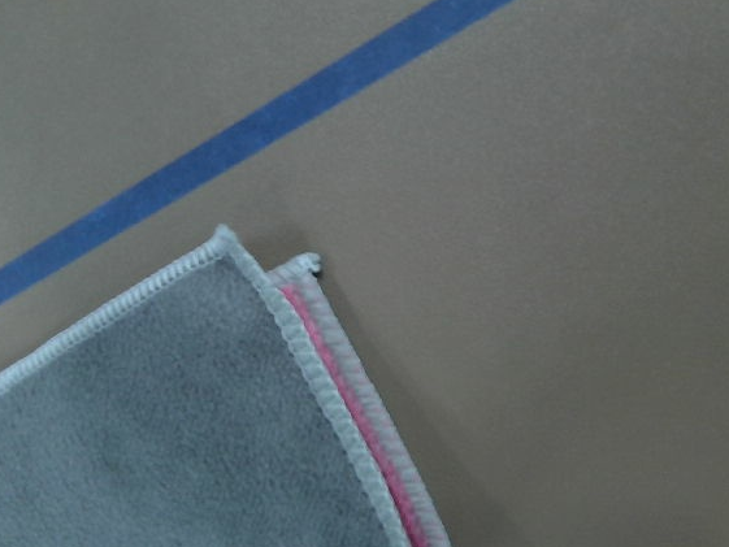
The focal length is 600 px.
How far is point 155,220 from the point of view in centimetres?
17.5

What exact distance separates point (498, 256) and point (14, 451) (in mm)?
158

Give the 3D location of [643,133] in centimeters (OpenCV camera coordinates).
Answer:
(6.7, -3.4, 14.5)

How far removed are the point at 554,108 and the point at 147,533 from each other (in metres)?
0.16

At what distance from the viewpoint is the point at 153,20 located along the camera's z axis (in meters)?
0.17

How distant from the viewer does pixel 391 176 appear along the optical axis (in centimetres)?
15.9

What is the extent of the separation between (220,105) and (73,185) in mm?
53

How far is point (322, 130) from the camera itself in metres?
0.16

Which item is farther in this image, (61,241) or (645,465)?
(61,241)

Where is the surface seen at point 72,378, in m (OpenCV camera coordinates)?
(-0.088, 0.032, 0.178)

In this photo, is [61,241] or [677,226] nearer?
[677,226]

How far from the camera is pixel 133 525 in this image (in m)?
0.18

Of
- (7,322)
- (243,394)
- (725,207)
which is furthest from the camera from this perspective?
(7,322)

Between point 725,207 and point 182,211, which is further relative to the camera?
point 182,211

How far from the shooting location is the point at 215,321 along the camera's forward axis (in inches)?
6.60

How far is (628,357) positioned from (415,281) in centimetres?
5.6

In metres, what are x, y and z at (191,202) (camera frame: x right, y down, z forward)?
(-0.050, -0.021, 0.172)

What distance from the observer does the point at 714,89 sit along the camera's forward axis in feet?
0.46

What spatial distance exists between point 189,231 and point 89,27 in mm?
67

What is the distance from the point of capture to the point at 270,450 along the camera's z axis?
16.6 cm

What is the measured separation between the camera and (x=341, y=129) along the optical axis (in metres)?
0.16

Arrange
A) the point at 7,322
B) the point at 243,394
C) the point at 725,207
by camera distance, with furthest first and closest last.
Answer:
the point at 7,322, the point at 243,394, the point at 725,207

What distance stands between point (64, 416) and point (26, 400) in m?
0.01
